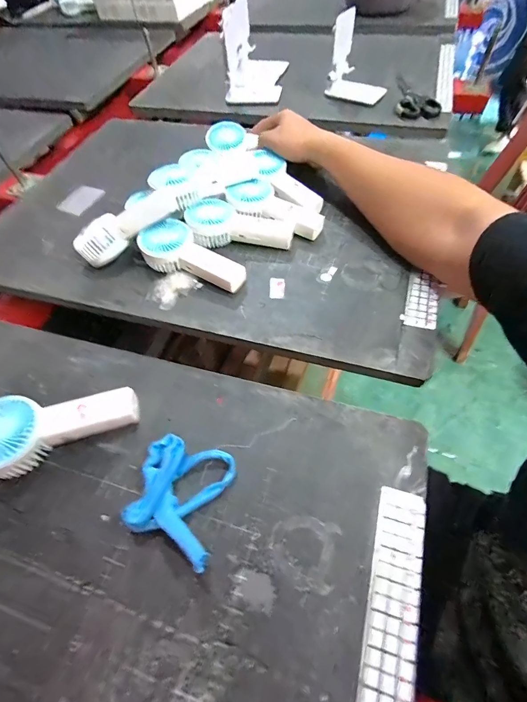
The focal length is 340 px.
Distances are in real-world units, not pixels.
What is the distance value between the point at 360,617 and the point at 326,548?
0.149 feet

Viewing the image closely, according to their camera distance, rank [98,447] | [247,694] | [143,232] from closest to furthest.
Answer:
[247,694], [98,447], [143,232]

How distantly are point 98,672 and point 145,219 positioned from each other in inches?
16.46

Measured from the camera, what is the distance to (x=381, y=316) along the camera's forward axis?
1.223ft

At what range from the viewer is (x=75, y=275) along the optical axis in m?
0.448

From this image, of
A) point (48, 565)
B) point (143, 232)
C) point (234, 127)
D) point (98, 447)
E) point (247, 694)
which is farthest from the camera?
point (234, 127)

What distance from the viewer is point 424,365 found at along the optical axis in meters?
0.337

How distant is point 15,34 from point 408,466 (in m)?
1.536

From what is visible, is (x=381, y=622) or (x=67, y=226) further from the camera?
(x=67, y=226)

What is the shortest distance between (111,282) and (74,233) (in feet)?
0.440

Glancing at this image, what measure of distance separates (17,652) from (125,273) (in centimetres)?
36.5

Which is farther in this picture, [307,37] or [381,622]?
[307,37]

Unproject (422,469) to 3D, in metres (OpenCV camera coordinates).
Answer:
(0.134, 0.099, 0.289)

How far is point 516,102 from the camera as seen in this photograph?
5.196ft

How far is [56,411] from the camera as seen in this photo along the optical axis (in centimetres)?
31.7

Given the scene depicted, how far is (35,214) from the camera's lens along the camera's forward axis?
52.7cm

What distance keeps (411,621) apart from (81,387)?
1.149 ft

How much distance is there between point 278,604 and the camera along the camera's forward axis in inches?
9.97

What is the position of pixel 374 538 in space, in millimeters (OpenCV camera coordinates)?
(86, 143, 267)

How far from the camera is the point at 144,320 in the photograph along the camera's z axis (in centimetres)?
40.7

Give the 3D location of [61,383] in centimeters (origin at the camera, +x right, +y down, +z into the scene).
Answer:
(-21.3, 3.3, 37.1)

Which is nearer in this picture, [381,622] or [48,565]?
[381,622]

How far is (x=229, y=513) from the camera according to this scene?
0.286m
